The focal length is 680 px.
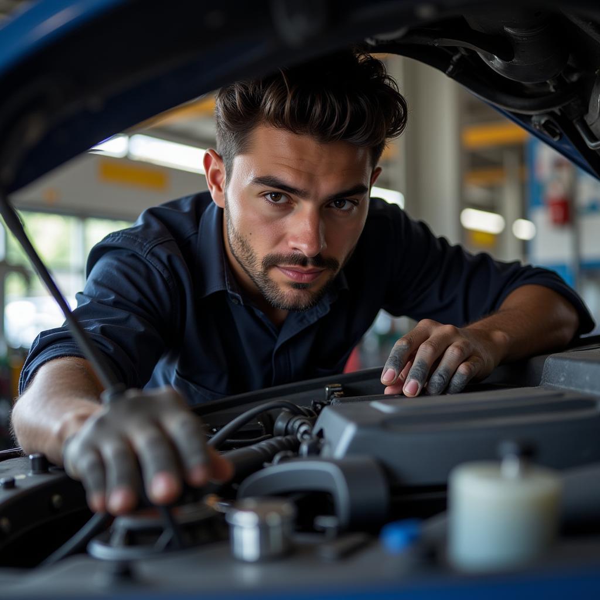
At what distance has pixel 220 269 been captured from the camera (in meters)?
1.49

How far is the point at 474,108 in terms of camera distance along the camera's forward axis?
413 inches

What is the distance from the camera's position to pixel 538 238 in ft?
19.9

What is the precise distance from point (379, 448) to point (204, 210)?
45.1 inches

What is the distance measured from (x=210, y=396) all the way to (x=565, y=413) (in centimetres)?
95

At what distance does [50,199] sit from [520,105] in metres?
6.42

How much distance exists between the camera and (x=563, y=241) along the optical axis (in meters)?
5.90

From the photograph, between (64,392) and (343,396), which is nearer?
(64,392)

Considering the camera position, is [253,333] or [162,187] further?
[162,187]

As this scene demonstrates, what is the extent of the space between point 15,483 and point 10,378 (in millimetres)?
3272

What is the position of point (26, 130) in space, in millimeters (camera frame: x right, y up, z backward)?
(-227, 141, -563)

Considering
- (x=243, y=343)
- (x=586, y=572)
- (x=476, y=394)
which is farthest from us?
(x=243, y=343)

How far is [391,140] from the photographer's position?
5.38 feet

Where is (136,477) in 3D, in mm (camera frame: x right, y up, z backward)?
(-128, -139, -532)

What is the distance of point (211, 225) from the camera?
5.11ft

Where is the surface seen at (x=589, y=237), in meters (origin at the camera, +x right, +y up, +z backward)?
(2.56, 0.56, -5.99)

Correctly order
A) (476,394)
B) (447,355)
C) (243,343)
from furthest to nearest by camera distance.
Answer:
(243,343), (447,355), (476,394)

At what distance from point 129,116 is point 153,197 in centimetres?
760

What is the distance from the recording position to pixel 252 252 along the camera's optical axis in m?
1.39

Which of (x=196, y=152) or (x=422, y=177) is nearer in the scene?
(x=422, y=177)

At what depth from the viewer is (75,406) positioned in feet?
2.74

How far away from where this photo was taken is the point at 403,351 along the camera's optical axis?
1087 millimetres

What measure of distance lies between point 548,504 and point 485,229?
15.4 m
